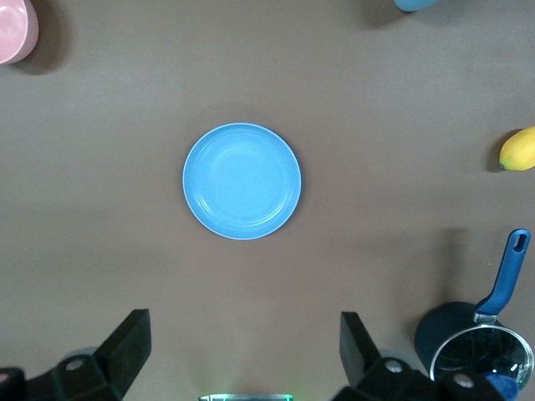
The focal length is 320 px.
(1) how far ahead along the gripper direction is the blue plate near (242,175)
Roughly is fine. Tell me briefly.
Solution: The blue plate near (242,175) is 0.41 m ahead.
(2) How far do I need to slide sideways to line up with the blue plate near (242,175)? Roughly is fine. Tell me briefly.
Solution: Roughly 0.03 m to the left for the blue plate near (242,175).
